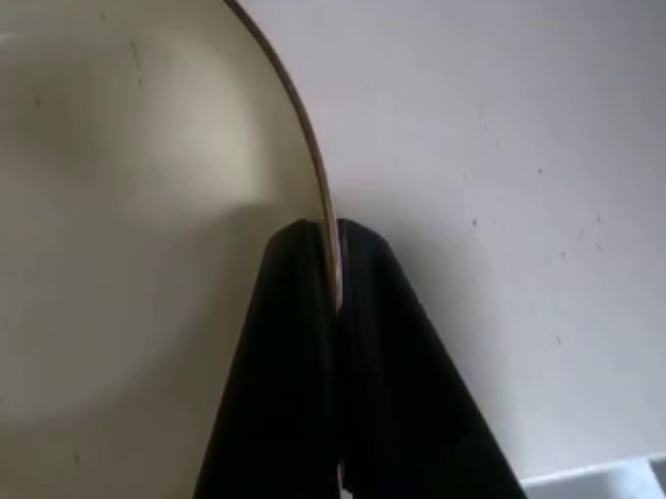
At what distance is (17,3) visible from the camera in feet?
0.502

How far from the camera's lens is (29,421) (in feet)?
0.531

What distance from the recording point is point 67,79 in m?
0.159

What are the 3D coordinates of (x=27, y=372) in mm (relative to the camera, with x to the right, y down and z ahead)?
(-76, 31, 163)

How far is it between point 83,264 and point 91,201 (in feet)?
0.052

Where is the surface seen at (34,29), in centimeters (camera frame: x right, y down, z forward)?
(-7.2, -5.3, 15.7)

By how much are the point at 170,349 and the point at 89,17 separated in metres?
0.080

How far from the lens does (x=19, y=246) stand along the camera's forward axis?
163 mm

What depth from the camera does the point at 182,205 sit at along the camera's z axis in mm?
159

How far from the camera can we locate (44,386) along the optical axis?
0.532ft

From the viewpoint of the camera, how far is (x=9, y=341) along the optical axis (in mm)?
163

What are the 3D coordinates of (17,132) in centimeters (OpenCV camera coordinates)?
(-7.8, -2.9, 16.1)

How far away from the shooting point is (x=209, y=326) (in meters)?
0.158

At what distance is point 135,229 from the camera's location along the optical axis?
0.161m
